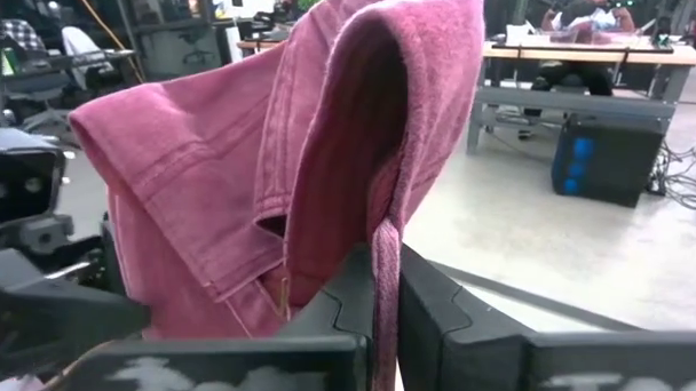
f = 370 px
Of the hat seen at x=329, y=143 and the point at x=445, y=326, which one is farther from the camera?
the hat seen at x=329, y=143
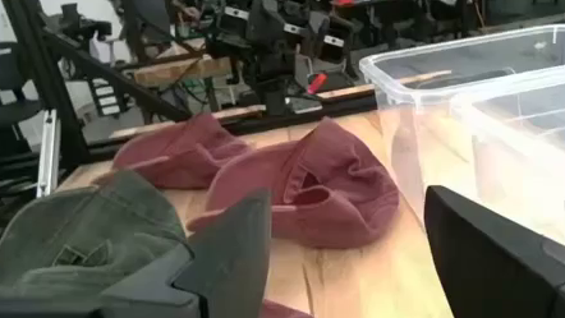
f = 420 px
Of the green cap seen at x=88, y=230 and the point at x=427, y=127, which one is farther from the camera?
the green cap seen at x=88, y=230
